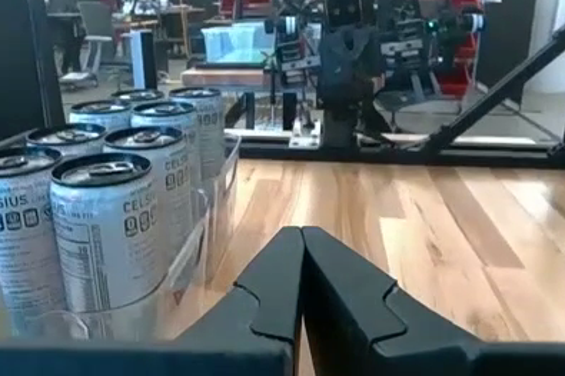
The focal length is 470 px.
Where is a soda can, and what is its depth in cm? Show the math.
Location: (75, 137)
Edge pixels: (26, 139), (100, 139)
Apparent size = 100 - 26 = 74 px
True size ~ 5.2 cm
Depth = focal length * true size / apparent size = 470 * 5.2 / 74 = 33.0 cm
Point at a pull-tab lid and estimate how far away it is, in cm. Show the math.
Location: (96, 170)
Edge pixels: (53, 175), (149, 165)
Apparent size = sqrt((149 - 53)**2 + (175 - 165)**2) = 97 px
True size ~ 5.2 cm
Depth = focal length * true size / apparent size = 470 * 5.2 / 97 = 25.2 cm
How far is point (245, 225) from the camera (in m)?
0.540
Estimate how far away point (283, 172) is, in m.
0.703
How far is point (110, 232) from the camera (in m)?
0.242
